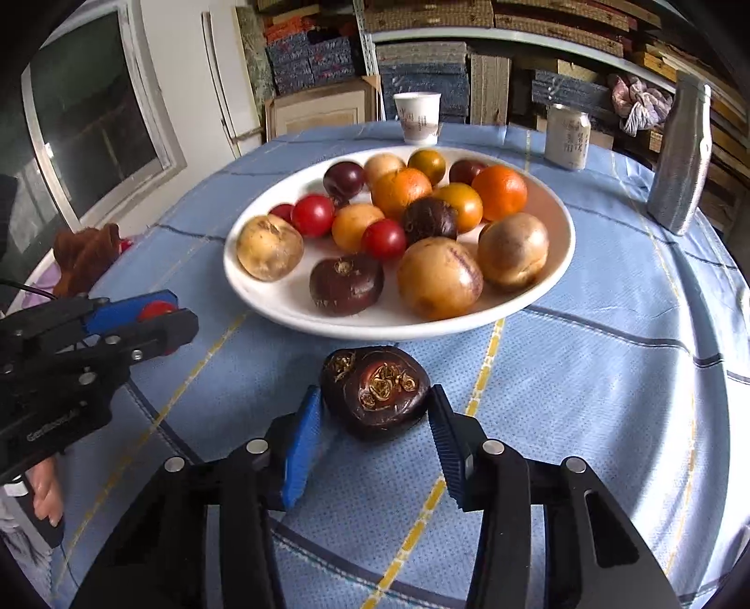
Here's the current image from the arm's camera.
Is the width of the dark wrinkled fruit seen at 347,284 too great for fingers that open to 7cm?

No.

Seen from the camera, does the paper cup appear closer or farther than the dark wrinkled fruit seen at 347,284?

Farther.

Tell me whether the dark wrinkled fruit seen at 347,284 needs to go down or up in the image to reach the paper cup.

Up.

